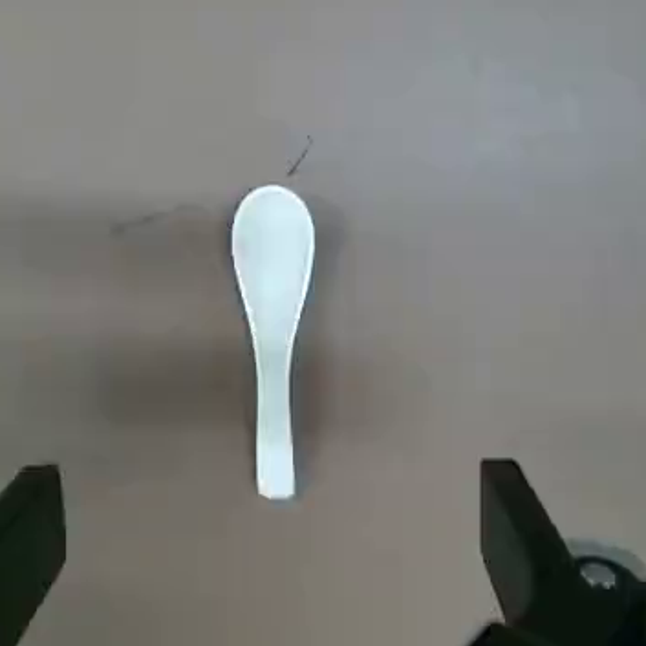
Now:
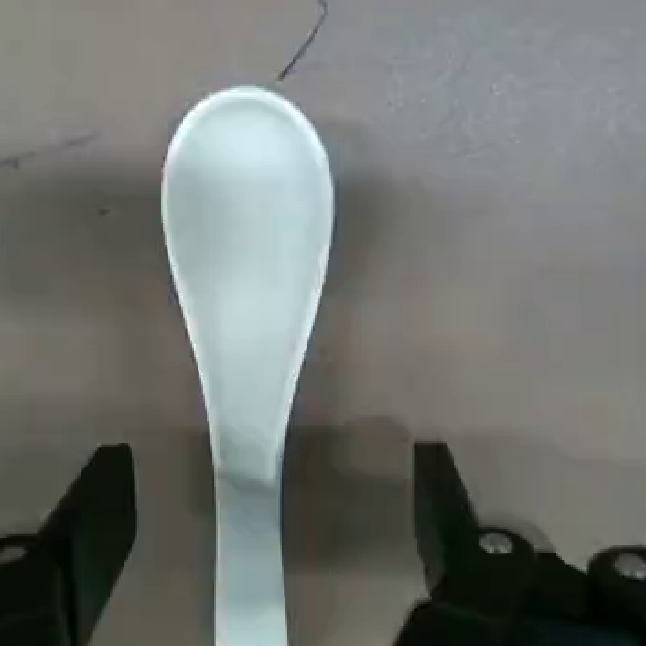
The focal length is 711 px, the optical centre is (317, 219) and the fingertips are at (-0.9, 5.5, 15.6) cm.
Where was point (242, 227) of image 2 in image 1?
[269, 250]
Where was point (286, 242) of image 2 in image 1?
[291, 258]
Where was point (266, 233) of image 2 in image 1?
[281, 253]
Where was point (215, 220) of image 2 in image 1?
[256, 247]
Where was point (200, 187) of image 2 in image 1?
[248, 231]
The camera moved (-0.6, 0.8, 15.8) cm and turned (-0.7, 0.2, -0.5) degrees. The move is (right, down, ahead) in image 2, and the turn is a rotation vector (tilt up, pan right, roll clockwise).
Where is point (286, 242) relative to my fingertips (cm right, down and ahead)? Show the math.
Match in image 1: (291, 258)
Lens distortion: small
Without the rotation = (291, 258) rotated by (0.7, -0.2, 0.5) degrees = (288, 249)
Shift in y = 249 - 242 = 7 px, too small to triangulate
Depth ≈ 14.6 cm
Right of the camera = (x - centre x) * depth / focal length = (286 - 317) * 14.6 / 711 = -0.6 cm
Down from the camera = (y - centre y) * depth / focal length = (242 - 219) * 14.6 / 711 = 0.5 cm
From the fingertips = (right, down, depth) - fingertips = (-0.6, 0.5, 14.6) - (-0.9, 5.5, 15.6) = (0.3, -5.0, -1.0) cm
Would closing now pinch that exact spot? no
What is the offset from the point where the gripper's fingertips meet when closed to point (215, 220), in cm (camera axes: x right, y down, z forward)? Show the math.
Match in image 1: (256, 247)
Lens distortion: small
Without the rotation = (256, 247) rotated by (0.7, -0.2, 0.5) degrees = (253, 238)
Shift in x = 253 - 215 = 38 px
Pixels from centre = 253 - 317 = -64 px
Depth = (focal length * move right - pixels from centre * move ahead) / shift = (711 * (-0.6) - (-64) * 15.8) / 38 = (-426.6 - (-1011.2)) / 38 = 584.6 / 38 = 15.4 cm
Right of the camera = (x - centre x) * depth / focal length = (215 - 317) * 15.4 / 711 = -2.2 cm
Down from the camera = (y - centre y) * depth / focal length = (220 - 219) * 15.4 / 711 = 0.0 cm
From the fingertips = (right, down, depth) - fingertips = (-2.2, 0.0, 15.4) - (-0.9, 5.5, 15.6) = (-1.3, -5.5, -0.2) cm
Would closing now pinch that exact spot? no
